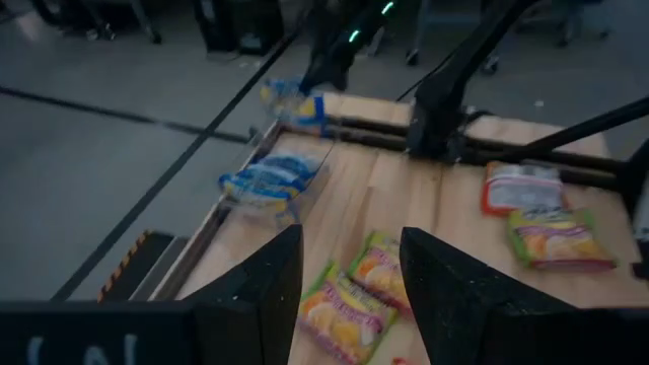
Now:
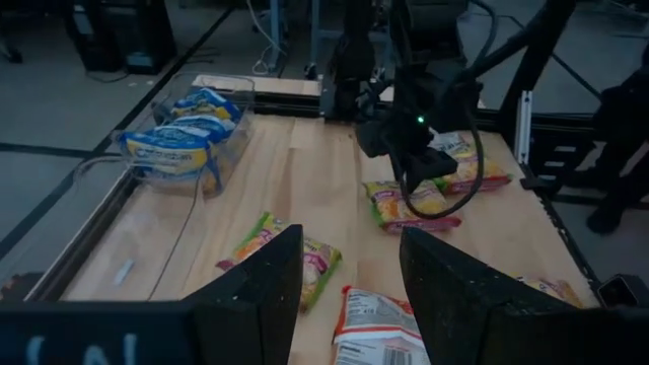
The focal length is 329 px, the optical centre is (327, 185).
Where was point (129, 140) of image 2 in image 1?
[226, 182]
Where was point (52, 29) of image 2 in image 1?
[184, 12]
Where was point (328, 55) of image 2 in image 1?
[433, 39]
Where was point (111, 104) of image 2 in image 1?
[223, 85]
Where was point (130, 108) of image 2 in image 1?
[238, 90]
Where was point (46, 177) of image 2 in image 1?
[169, 149]
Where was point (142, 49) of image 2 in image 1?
[254, 30]
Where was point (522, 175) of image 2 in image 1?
[637, 259]
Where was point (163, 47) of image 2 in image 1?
[272, 29]
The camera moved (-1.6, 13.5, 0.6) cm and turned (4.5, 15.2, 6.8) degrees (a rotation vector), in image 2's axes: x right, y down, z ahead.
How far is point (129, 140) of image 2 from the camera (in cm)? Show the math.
Same point in image 1: (226, 182)
Lens distortion: small
With the camera's turn undone = (226, 182) rotated by (-4.5, -15.2, -6.8) degrees = (121, 229)
Shift in y = 229 - 140 = 89 px
Pixels from centre = 229 - 185 = 44 px
Depth = (focal length × move down - pixels from centre × move ahead) / shift = (329 × 13.5 - 44 × 0.6) / 89 = (4441.5 - 26.4) / 89 = 4415.1 / 89 = 49.6 cm
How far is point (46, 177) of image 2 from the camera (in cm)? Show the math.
Same point in image 1: (169, 149)
Lens distortion: small
With the camera's turn undone = (169, 149) rotated by (-4.5, -15.2, -6.8) degrees = (41, 199)
Shift in y = 199 - 177 = 22 px
Pixels from centre = 199 - 185 = 14 px
Depth = (focal length × move down - pixels from centre × move ahead) / shift = (329 × 13.5 - 14 × 0.6) / 22 = (4441.5 - 8.4) / 22 = 4433.1 / 22 = 201.5 cm
